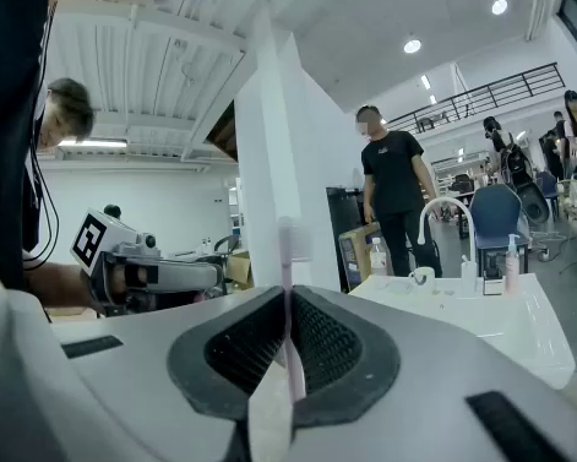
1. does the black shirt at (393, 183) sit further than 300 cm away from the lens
No.
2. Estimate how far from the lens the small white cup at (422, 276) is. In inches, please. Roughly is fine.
Approximately 24 in.
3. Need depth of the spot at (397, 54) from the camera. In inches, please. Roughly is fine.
Somewhere near 135 in.
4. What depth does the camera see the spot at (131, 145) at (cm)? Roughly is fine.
It's roughly 268 cm from the lens.
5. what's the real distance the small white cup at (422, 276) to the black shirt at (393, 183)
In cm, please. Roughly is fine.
87 cm or so.
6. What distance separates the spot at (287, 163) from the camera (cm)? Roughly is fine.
Approximately 95 cm.
